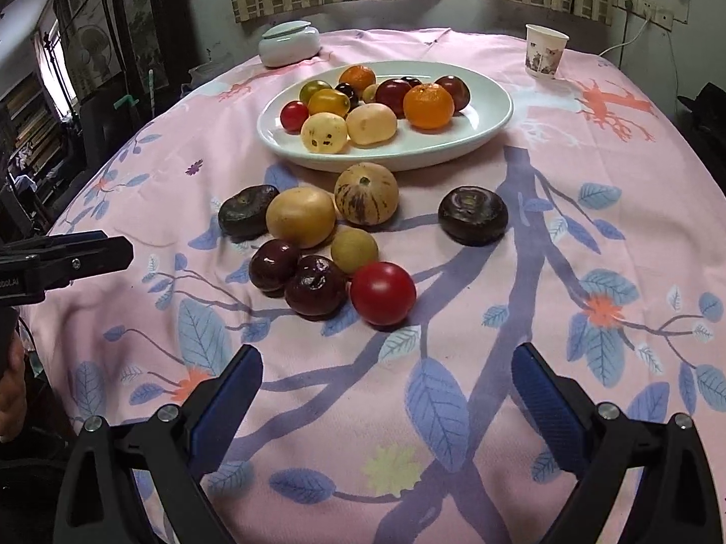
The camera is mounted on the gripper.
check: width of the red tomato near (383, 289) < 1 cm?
no
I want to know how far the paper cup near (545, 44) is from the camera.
34.5 cm
